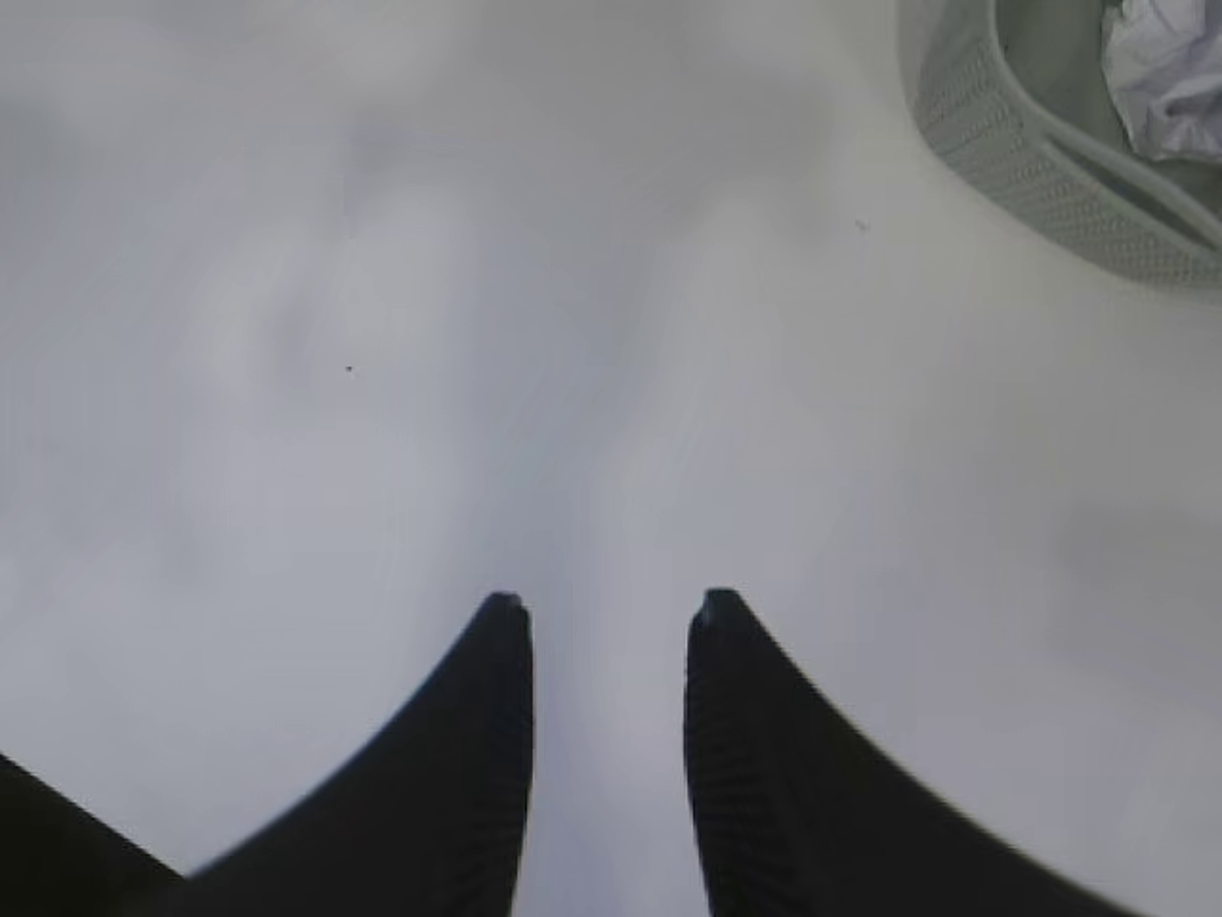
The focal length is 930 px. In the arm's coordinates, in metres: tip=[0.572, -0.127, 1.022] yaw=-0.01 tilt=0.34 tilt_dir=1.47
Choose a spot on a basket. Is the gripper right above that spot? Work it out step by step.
Basket: at (1041, 144)
Where the gripper would land: (575, 435)
Gap right in the picture ≈ 0.133 m
Gap up in the picture ≈ 0.091 m
Picture right, in the arm's axes = (cos(yaw), sin(yaw)) = (cos(-0.01), sin(-0.01)) = (1.000, -0.010)
Picture up, in the arm's axes = (-sin(yaw), cos(yaw)) = (0.010, 1.000)
Move = gap right × picture right + gap up × picture up = 0.133 × (1.000, -0.010) + 0.091 × (0.010, 1.000) = (0.134, 0.090) m
Target = tip + move = (0.572, -0.127) + (0.134, 0.090) = (0.706, -0.037) m
Length of the move = √(0.134² + 0.090²) = 0.161 m
Lined up (within 0.02 m)? 0.161 ≥ 0.02, so no
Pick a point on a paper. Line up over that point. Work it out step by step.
Paper: at (1165, 67)
Where the gripper would land: (575, 435)
Gap right in the picture ≈ 0.209 m
Gap up in the picture ≈ 0.130 m
Picture right, in the arm's axes = (cos(yaw), sin(yaw)) = (cos(-0.01), sin(-0.01)) = (1.000, -0.010)
Picture up, in the arm's axes = (-sin(yaw), cos(yaw)) = (0.010, 1.000)
Move = gap right × picture right + gap up × picture up = 0.209 × (1.000, -0.010) + 0.130 × (0.010, 1.000) = (0.210, 0.128) m
Target = tip + move = (0.572, -0.127) + (0.210, 0.128) = (0.782, 0.001) m
Length of the move = √(0.210² + 0.128²) = 0.246 m
Lined up to begin with (within 0.02 m)? 0.246 ≥ 0.02, so no
